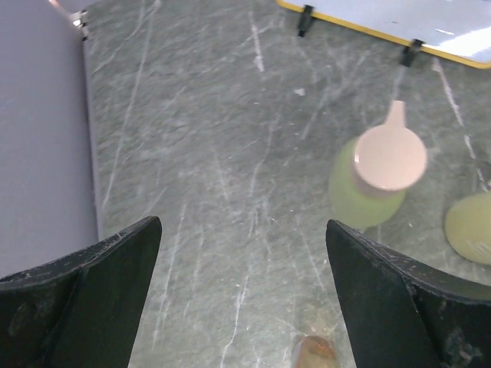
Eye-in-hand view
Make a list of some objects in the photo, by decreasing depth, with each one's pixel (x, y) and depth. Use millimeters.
1. gray panel: [47, 205]; 398 mm
2. white board: [459, 31]; 352 mm

